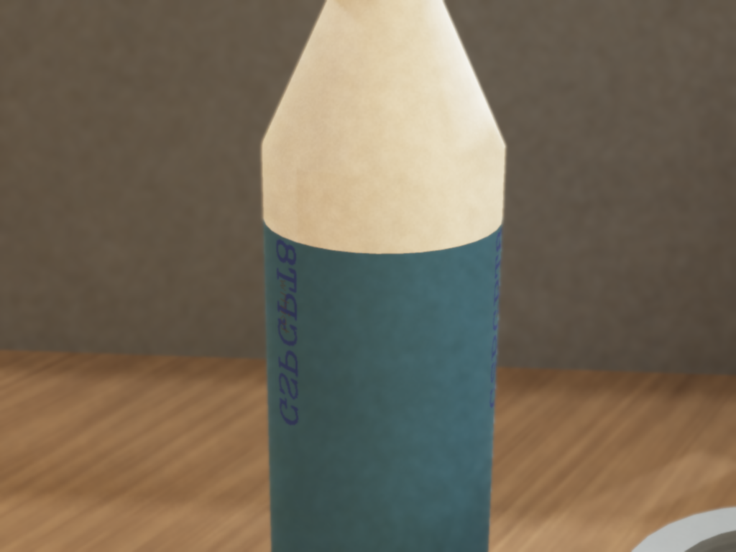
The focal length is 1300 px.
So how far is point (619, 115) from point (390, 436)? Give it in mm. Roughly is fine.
209 millimetres
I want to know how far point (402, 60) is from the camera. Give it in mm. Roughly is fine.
300 millimetres
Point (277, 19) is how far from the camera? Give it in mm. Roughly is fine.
479 millimetres
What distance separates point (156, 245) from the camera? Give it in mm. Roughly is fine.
513 millimetres
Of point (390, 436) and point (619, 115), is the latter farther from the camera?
Yes
